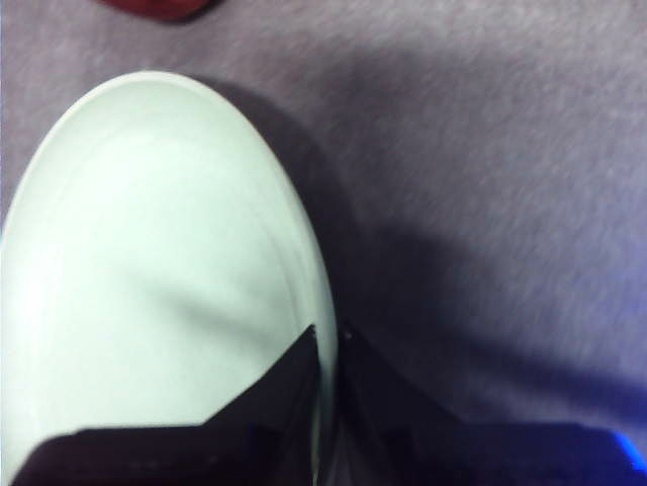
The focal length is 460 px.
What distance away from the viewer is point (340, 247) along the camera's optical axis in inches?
6.21

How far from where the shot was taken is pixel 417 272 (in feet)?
0.473

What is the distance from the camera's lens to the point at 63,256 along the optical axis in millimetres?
212

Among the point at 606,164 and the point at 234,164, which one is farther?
the point at 234,164

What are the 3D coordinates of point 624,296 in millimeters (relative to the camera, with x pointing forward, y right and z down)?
(119, 75, 14)

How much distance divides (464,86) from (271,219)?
0.073 m

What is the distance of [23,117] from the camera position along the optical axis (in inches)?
9.85

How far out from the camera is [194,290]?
0.567 feet

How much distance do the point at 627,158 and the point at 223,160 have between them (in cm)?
12.1

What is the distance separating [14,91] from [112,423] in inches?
7.51

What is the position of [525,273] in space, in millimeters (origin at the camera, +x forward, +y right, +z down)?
(130, 55, 9)

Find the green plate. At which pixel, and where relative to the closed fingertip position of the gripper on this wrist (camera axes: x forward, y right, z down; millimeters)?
[152,284], offset (52, -72, -11)

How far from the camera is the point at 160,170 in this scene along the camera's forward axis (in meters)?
0.180

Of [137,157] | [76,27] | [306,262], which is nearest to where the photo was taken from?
[306,262]

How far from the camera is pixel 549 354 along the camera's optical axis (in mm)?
127

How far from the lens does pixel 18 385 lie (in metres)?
0.217

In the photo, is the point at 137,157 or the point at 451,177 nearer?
the point at 451,177

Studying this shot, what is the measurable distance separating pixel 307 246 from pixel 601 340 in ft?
0.265
